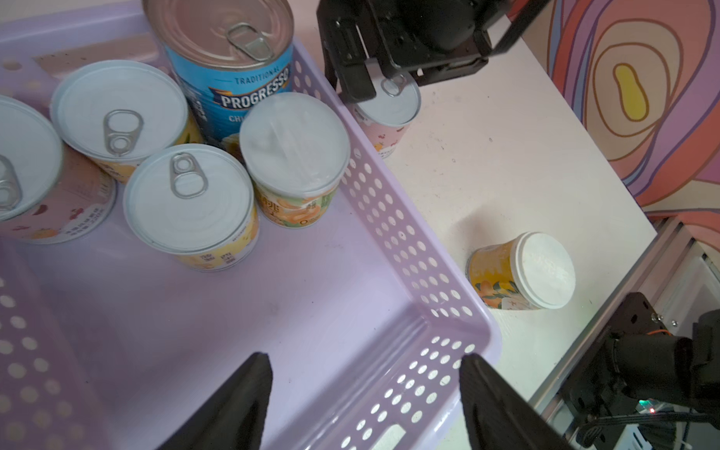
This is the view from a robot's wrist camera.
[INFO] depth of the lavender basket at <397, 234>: 23.5 cm
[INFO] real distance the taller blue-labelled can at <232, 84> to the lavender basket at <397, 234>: 16.2 cm
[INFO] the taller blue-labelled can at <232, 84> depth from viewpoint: 16.5 cm
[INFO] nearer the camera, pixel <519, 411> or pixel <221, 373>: pixel <519, 411>
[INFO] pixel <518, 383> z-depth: 27.1 cm
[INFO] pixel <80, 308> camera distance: 19.2 cm
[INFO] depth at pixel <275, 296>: 22.9 cm
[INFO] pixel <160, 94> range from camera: 18.8 cm
